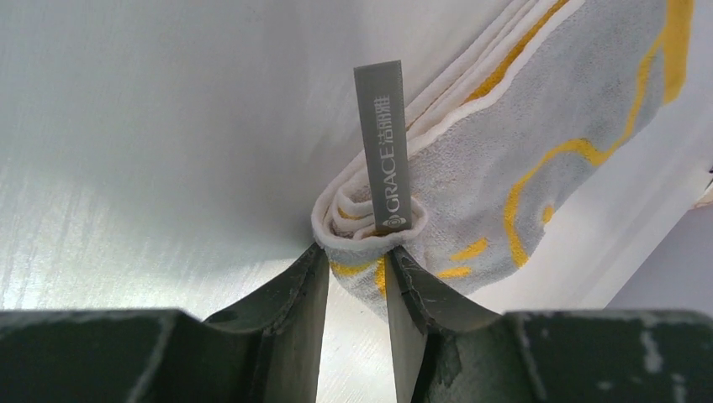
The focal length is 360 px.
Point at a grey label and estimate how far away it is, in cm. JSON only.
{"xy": [377, 77], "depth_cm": 9.9}
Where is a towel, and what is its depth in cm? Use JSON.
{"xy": [565, 77], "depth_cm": 18.1}
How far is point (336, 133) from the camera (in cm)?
12.7
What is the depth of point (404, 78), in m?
0.13
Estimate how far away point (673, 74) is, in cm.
23.9
